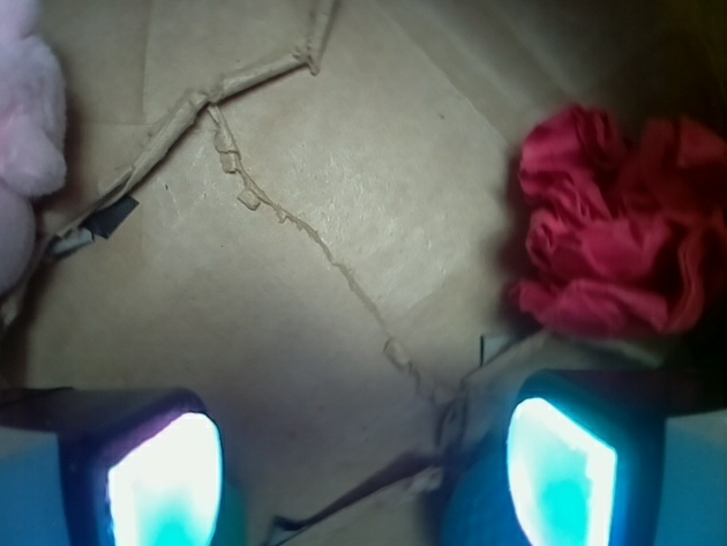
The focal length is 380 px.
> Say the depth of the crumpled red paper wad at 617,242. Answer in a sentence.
Judging by eye, the crumpled red paper wad at 617,242 is 8.3 cm from the camera.
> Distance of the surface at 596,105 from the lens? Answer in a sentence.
The estimated depth of the surface at 596,105 from the camera is 10.6 cm.
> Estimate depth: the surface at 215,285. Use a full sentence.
The camera's distance to the surface at 215,285 comes out to 10.3 cm.
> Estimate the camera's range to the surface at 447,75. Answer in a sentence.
Along the camera's viewing axis, the surface at 447,75 is 11.2 cm out.
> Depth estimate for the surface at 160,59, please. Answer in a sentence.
The distance from the camera to the surface at 160,59 is 10.0 cm.
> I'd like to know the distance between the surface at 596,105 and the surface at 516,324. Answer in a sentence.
Taking depth into account, the surface at 596,105 and the surface at 516,324 are 6.7 cm apart.
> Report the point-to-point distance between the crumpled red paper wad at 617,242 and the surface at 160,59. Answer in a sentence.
Going straight from the crumpled red paper wad at 617,242 to the surface at 160,59 covers 12.5 cm.
